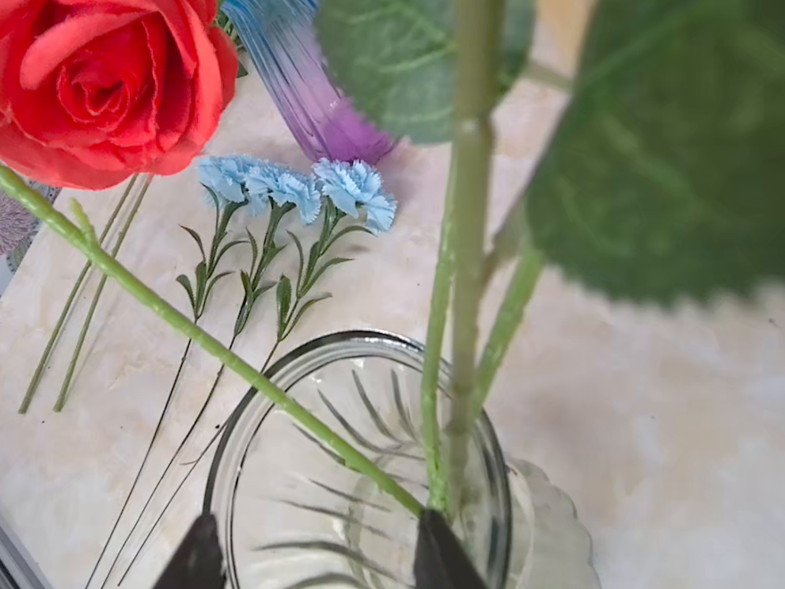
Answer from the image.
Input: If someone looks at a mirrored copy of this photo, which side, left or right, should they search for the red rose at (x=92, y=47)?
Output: right
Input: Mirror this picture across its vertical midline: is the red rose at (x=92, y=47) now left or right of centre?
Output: right
